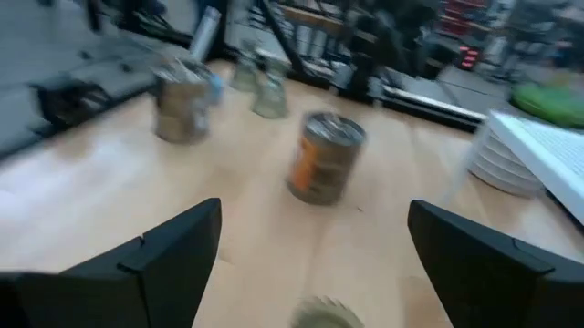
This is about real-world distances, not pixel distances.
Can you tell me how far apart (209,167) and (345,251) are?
192 mm

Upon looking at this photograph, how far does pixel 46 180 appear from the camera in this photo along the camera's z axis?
298 millimetres

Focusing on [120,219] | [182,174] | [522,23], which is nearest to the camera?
[120,219]

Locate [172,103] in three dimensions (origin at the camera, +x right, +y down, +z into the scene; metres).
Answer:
(-0.146, -0.074, 0.366)

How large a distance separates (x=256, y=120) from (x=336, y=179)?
0.720ft

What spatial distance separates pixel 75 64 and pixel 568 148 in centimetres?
286.9

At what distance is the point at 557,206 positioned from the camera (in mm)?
480

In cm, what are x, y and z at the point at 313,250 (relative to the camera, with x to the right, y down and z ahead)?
(2.3, 8.7, 29.8)

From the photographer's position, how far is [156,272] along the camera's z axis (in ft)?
0.213

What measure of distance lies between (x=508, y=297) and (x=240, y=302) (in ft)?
0.691

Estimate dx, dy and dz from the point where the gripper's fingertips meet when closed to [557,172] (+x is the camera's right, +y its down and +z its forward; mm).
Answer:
(175, -12, 95)

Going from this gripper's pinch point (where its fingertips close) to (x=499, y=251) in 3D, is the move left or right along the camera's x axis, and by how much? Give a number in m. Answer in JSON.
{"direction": "right", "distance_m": 0.038}

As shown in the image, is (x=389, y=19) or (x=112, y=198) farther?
(x=389, y=19)

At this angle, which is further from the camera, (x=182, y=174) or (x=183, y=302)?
(x=182, y=174)

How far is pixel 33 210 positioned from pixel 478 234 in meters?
0.340

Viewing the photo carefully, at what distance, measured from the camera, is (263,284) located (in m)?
0.254

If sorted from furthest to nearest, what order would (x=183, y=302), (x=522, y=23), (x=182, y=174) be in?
1. (x=522, y=23)
2. (x=182, y=174)
3. (x=183, y=302)

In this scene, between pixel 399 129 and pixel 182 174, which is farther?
pixel 399 129

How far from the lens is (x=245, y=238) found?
293 mm

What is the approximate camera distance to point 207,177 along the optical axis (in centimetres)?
35.6

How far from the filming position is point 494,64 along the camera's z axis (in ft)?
13.665

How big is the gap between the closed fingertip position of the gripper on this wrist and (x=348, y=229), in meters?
0.238

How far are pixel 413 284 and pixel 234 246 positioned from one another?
17.9 centimetres

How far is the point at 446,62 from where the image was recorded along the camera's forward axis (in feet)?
1.679

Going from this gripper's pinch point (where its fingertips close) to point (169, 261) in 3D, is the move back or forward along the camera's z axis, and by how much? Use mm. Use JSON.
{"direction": "back", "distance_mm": 39}

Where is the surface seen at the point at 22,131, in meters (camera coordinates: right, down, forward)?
(-0.312, -0.037, 0.344)

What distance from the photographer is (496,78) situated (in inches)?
167.27
